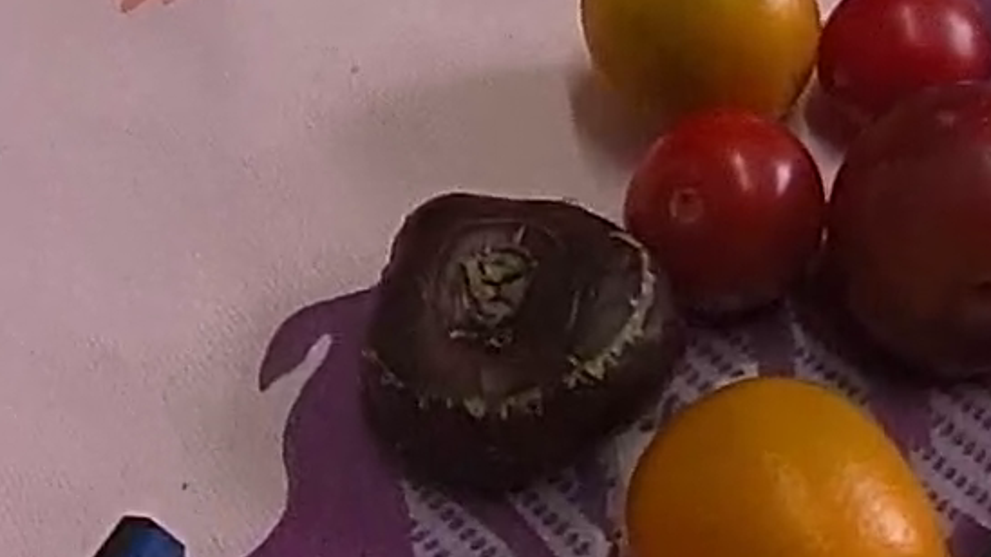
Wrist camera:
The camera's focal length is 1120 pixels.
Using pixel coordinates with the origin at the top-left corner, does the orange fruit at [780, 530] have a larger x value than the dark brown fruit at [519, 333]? yes
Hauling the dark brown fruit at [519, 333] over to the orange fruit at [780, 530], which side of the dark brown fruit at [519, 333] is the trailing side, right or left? left
